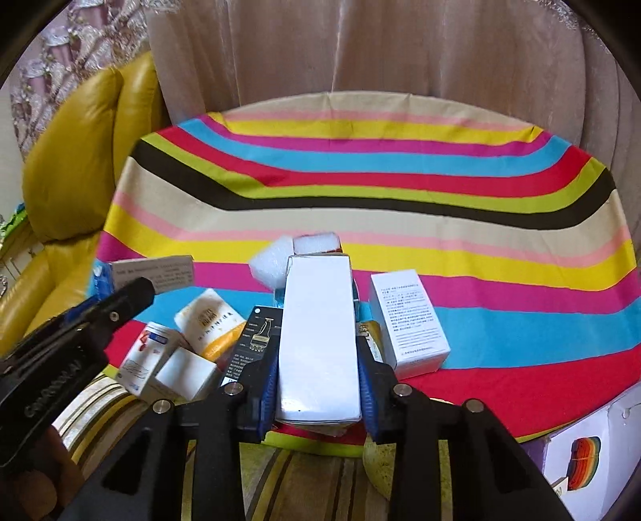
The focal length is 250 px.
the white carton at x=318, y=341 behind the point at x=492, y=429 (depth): 5 centimeters.
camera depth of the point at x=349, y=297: 11 centimeters.
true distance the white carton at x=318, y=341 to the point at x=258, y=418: 4 centimeters.
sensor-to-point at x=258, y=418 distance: 7 centimeters.
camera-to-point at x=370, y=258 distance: 27 centimeters.
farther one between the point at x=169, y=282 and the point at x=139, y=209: The point at x=139, y=209.
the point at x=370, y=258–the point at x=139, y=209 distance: 35 centimeters.
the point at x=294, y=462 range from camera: 13 centimeters.
